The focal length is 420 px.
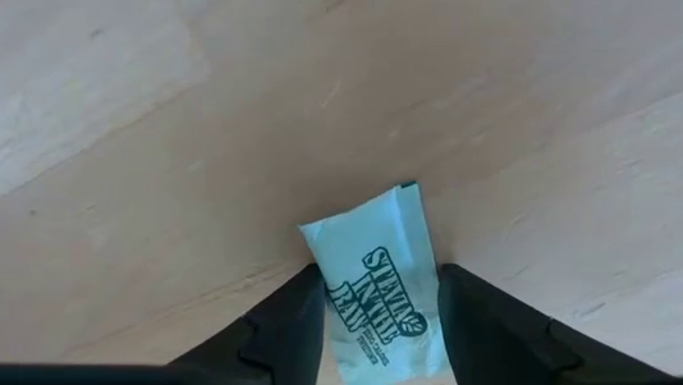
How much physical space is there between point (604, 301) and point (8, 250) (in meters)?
0.156

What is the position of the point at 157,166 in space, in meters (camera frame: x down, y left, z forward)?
(-0.006, 0.042, 0.093)

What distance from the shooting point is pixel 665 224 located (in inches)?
3.95

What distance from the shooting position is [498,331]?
0.071m

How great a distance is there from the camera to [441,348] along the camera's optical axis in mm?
111

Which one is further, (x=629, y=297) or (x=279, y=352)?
(x=629, y=297)

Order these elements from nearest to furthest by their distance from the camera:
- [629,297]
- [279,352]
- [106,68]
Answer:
[279,352] → [106,68] → [629,297]

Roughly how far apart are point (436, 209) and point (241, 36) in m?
0.057

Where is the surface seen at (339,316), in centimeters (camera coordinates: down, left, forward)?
(3.2, 0.1, 10.4)

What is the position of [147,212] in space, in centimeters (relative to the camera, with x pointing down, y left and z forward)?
(0.5, 4.7, 9.8)

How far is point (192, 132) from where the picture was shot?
0.090 metres

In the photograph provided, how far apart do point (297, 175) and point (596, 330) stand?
0.305 ft

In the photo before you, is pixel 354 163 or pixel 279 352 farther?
pixel 354 163

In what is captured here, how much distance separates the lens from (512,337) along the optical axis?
67 mm

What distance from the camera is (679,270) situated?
106mm

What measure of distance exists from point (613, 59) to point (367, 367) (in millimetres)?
92

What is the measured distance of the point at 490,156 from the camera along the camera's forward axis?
9.3cm

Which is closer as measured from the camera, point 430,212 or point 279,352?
point 279,352

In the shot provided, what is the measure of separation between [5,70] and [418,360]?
0.390ft

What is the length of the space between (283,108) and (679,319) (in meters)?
0.119

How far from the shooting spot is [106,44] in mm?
83

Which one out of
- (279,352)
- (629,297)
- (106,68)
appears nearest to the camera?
(279,352)

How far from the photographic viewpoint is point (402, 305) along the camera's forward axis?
0.104 m
